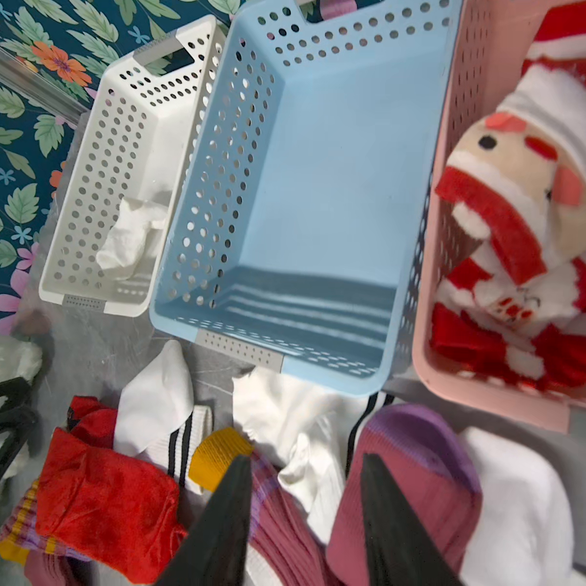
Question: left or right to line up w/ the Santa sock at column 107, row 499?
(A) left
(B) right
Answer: (A)

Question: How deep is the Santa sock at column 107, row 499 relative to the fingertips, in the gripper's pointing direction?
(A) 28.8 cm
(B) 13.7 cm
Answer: (B)

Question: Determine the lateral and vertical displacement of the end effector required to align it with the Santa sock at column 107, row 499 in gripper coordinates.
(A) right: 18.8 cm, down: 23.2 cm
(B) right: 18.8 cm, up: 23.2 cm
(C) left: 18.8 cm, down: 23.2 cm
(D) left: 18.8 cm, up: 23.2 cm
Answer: (C)

